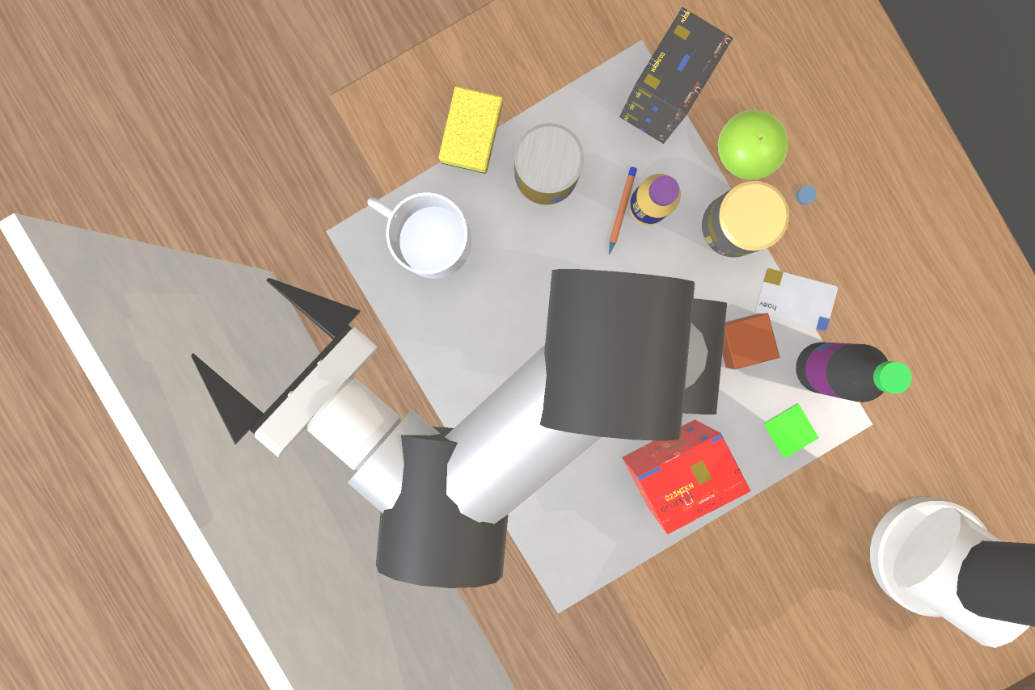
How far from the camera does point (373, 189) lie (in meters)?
2.084

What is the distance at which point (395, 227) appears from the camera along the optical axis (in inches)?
44.03

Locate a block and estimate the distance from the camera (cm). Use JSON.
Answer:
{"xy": [749, 342], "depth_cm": 112.4}

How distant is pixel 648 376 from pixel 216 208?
161.0cm

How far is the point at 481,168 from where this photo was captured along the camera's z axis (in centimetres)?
114.0

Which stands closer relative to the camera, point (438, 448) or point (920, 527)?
point (438, 448)

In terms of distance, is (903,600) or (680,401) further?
(903,600)

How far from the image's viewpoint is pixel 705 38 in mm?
1011

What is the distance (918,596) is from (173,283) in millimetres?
1020

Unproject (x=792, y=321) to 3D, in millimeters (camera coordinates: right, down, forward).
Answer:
(321, -27, 1174)

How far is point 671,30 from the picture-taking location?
3.316 feet

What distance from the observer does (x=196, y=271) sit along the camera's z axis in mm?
1537

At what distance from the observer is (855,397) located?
102.7 cm

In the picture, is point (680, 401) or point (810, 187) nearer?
point (680, 401)

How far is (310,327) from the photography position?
82.24 inches

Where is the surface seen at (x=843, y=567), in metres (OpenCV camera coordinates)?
(0.383, 0.261, 1.180)

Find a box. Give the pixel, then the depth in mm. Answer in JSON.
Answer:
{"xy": [686, 475], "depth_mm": 1026}

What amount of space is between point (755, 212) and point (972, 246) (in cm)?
30.1

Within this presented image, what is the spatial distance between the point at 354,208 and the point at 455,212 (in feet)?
3.216
